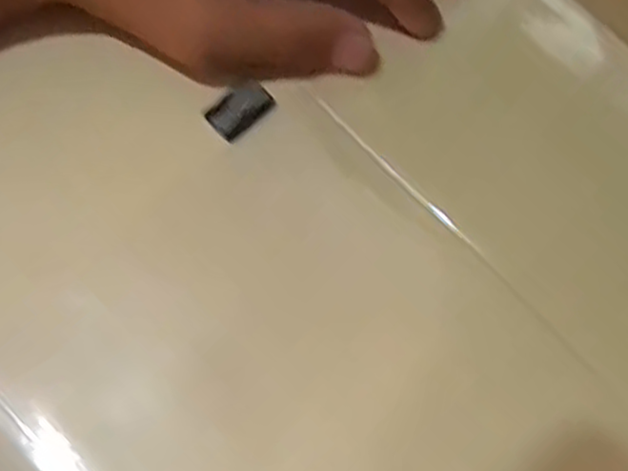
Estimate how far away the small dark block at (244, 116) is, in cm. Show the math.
Opposite edges: (215, 130), (264, 88)
Actual size ~ 2.2 cm
Size in the image = sqrt((264 - 215)**2 + (130 - 88)**2) = 65 px
Focal length ~ 740 px
Depth = focal length * actual size / size in the image = 740 * 2.2 / 65 = 25.0 cm
